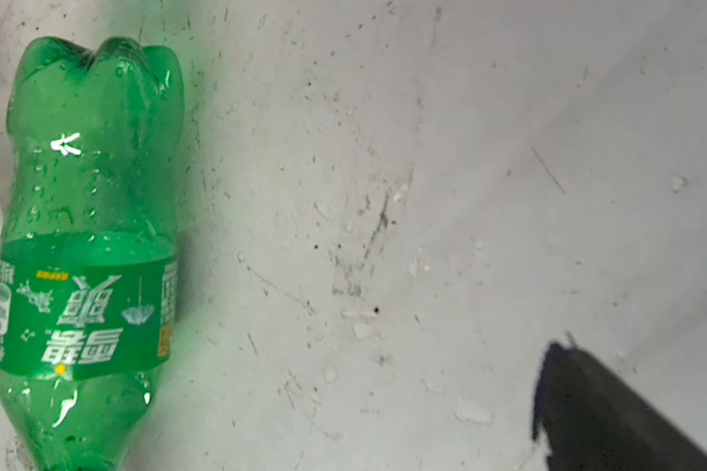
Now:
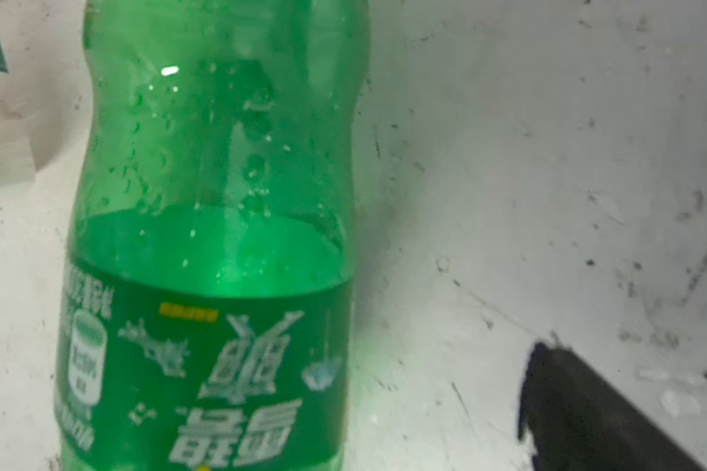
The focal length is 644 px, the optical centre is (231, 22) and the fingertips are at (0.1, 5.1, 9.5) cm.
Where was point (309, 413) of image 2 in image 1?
[129, 337]
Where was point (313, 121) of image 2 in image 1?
[133, 167]
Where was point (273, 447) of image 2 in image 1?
[104, 355]
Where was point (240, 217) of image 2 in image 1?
[86, 224]
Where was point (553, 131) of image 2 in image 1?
[294, 166]
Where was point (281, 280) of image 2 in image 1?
[108, 258]
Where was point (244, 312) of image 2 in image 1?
[83, 274]
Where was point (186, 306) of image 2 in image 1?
[50, 272]
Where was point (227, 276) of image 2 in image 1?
[77, 257]
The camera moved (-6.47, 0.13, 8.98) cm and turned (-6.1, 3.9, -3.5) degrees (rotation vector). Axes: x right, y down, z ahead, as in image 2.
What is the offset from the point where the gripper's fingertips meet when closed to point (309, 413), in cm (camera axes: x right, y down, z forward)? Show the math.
In image 1: (129, 337)
Lens distortion: small
Without the rotation = (129, 337) rotated by (6.1, -3.9, 3.5) degrees = (73, 252)
Parallax in x = 73 - 309 = -236 px
Pixels from centre = 73 - 231 = -158 px
Depth = (focal length · move right - pixels from centre · move ahead) / parallax = (644 · (-6.47) - (-158) · 8.98) / (-236) = (-4166.68 - (-1418.84)) / (-236) = -2747.84 / (-236) = 11.6 cm
Right of the camera ≈ 1.4 cm
Down from the camera ≈ 6.5 cm
Offset = (right, down, depth) - fingertips = (1.4, 6.5, 11.6) - (0.1, 5.1, 9.5) = (1.3, 1.4, 2.1) cm
Between the fingers? no
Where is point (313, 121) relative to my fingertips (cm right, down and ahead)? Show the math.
In image 1: (133, 167)
Lens distortion: small
Without the rotation = (133, 167) rotated by (6.1, -3.9, 3.5) degrees = (83, 90)
Parallax in x = 83 - 313 = -230 px
Pixels from centre = 83 - 231 = -148 px
Depth = (focal length · move right - pixels from centre · move ahead) / parallax = (644 · (-6.47) - (-148) · 8.98) / (-230) = (-4166.68 - (-1329.04)) / (-230) = -2837.64 / (-230) = 12.3 cm
Right of the camera ≈ 1.6 cm
Down from the camera ≈ 1.7 cm
Offset = (right, down, depth) - fingertips = (1.6, 1.7, 12.3) - (0.1, 5.1, 9.5) = (1.5, -3.4, 2.8) cm
Between the fingers? no
